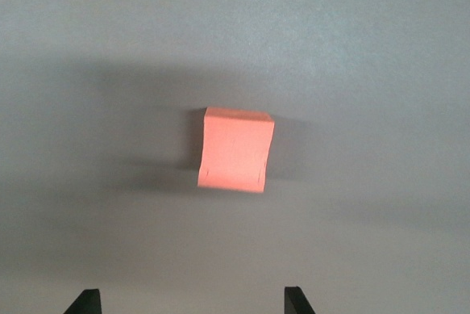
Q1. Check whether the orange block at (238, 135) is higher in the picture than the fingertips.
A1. Yes.

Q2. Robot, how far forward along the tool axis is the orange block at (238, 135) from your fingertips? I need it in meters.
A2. 0.123 m in the pointing direction.

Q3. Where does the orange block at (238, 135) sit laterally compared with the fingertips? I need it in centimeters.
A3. Roughly 3.3 cm to the right for the orange block at (238, 135).

